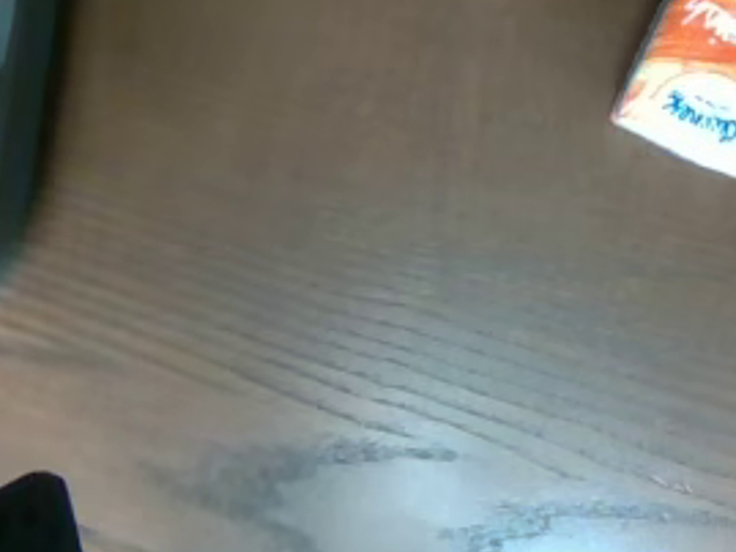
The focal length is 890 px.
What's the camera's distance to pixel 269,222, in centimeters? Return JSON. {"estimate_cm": 34.5}
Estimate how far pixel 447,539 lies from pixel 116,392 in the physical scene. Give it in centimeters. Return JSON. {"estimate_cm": 14.0}
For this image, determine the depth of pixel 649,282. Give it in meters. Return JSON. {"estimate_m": 0.312}
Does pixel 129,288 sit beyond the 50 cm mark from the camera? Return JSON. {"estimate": false}
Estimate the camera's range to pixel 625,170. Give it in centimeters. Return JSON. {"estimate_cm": 31.0}
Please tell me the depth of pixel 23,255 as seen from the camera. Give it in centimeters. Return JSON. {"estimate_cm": 37.0}
